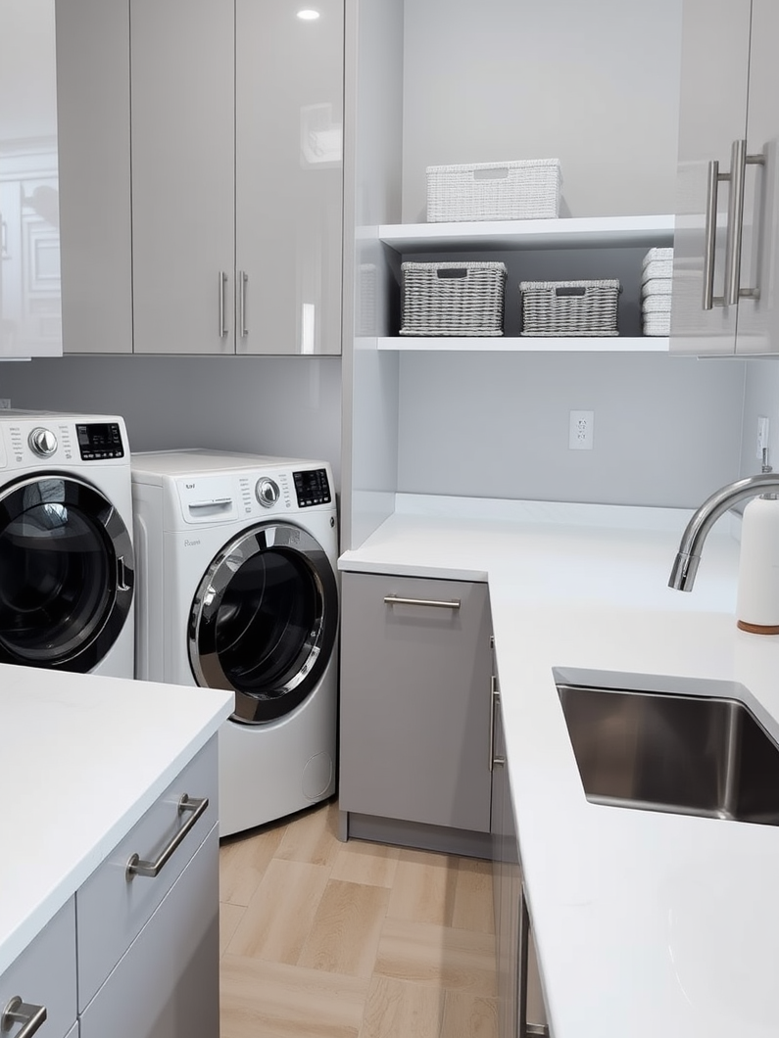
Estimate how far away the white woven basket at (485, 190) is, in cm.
253.3
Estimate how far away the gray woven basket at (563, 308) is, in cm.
255.1
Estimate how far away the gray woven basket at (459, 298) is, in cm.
263.9
